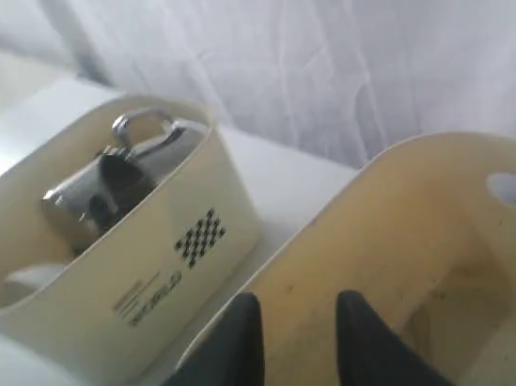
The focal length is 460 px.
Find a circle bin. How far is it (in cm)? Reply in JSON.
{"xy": [130, 272], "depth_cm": 34.5}
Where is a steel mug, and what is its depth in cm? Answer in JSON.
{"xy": [120, 177], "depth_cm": 39.7}
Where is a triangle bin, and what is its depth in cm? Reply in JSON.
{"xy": [439, 215], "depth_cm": 34.3}
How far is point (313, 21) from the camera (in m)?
0.480
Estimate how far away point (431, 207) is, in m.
0.336
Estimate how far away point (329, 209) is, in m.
0.276
